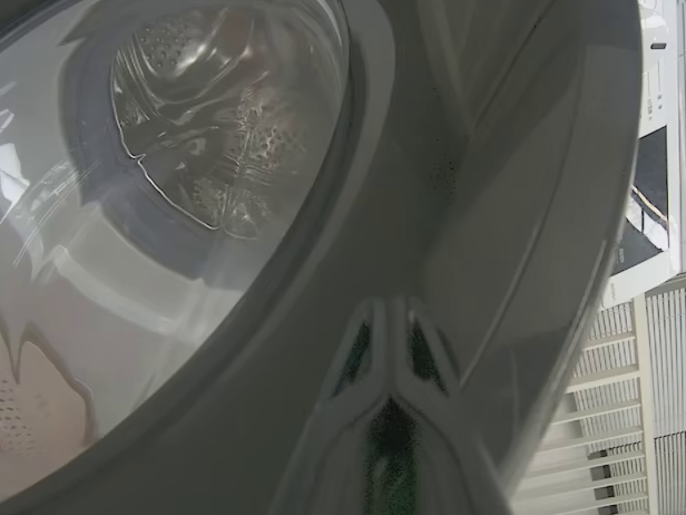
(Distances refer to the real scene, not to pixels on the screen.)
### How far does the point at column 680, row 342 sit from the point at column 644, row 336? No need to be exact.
31 centimetres

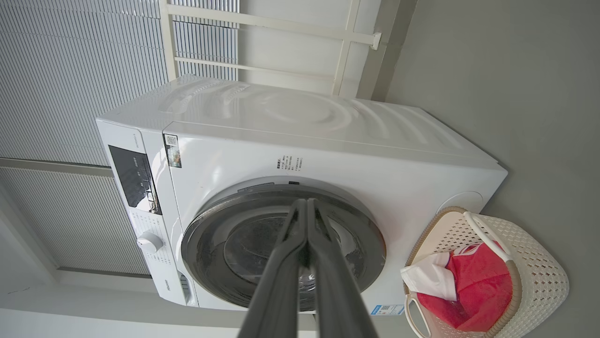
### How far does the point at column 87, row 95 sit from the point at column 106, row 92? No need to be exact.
12 centimetres

